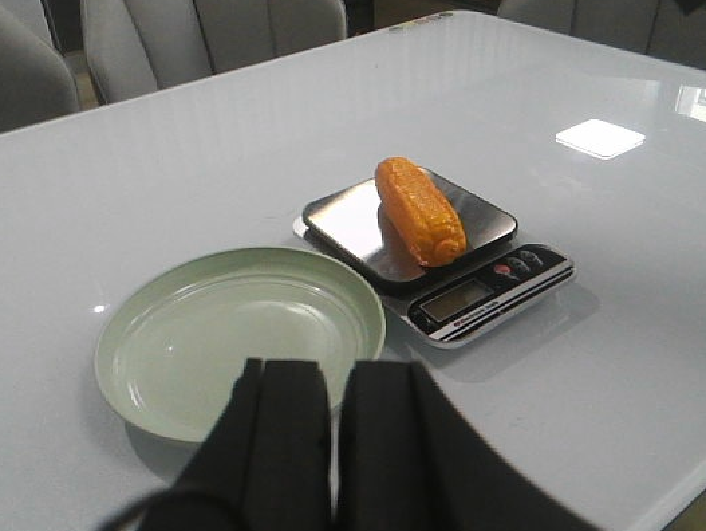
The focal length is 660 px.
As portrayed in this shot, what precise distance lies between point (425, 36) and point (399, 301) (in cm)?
69.3

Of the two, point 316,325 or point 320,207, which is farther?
point 320,207

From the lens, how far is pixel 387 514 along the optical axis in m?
0.080

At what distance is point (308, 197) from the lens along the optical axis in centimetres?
65.0

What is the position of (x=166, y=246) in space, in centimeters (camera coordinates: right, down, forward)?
(-16.8, -1.8, 59.0)

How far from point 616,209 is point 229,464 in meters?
0.591

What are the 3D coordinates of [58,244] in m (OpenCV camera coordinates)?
(-0.271, -0.019, 0.600)

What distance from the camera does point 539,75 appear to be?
88.7 cm

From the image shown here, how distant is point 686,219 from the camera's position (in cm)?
59.3

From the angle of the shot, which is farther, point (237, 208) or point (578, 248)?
point (237, 208)

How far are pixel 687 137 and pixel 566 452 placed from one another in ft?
1.546

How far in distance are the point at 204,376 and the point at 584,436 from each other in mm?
245

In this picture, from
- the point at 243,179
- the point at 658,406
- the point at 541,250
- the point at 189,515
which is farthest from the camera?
the point at 243,179

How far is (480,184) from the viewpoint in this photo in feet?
2.160

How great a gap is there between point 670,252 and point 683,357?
127mm

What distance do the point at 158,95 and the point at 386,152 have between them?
0.363m

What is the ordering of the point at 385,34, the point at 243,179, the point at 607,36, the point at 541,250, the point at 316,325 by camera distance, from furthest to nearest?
the point at 607,36 → the point at 385,34 → the point at 243,179 → the point at 541,250 → the point at 316,325

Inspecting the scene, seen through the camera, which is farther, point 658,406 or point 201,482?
point 658,406

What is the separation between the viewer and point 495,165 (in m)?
0.688

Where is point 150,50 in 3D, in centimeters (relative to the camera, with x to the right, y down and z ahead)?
(-35.4, -37.6, 114.0)

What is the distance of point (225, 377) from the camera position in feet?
1.453

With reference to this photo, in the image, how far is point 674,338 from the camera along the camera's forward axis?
0.471 metres

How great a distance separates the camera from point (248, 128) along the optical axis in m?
0.793
